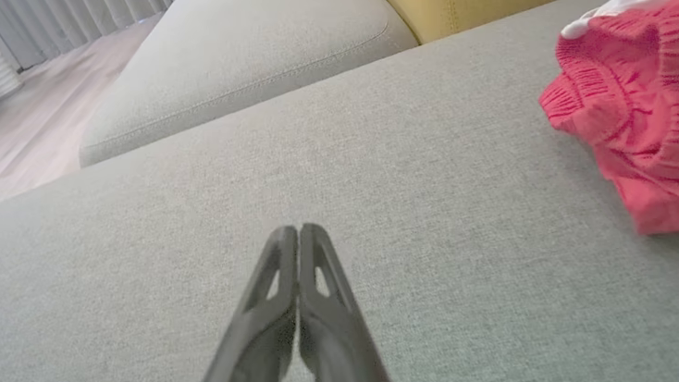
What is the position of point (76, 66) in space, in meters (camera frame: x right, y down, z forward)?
(-1.820, -0.869, 2.997)

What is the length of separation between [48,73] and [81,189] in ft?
11.10

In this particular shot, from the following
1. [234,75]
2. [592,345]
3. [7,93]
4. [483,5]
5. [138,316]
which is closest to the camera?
[592,345]

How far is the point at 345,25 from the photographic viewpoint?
2.215ft

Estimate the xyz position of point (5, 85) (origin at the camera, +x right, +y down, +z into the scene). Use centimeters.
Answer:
(-231.6, -73.8, 293.4)

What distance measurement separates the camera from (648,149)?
0.647 ft

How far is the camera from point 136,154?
47.5 cm

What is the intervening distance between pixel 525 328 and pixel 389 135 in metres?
0.17

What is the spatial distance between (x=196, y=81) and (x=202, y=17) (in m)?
0.35

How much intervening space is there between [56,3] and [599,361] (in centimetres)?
429.7

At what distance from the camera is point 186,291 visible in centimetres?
26.2

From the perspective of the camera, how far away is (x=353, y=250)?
0.813 feet

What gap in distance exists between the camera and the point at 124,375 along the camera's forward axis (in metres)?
0.23

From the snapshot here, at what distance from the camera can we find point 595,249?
212 millimetres

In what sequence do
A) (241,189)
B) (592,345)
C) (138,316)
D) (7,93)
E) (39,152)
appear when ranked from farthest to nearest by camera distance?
1. (7,93)
2. (39,152)
3. (241,189)
4. (138,316)
5. (592,345)

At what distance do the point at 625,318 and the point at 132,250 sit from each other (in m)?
0.28

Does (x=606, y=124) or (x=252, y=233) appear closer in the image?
(x=606, y=124)

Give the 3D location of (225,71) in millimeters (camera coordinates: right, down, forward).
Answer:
(-171, -178, 671)

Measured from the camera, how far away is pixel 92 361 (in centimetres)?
24.3

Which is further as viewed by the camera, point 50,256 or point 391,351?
point 50,256

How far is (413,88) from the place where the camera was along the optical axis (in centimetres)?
37.3

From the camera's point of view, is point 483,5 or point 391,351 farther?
point 483,5

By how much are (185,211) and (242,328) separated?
0.27 meters
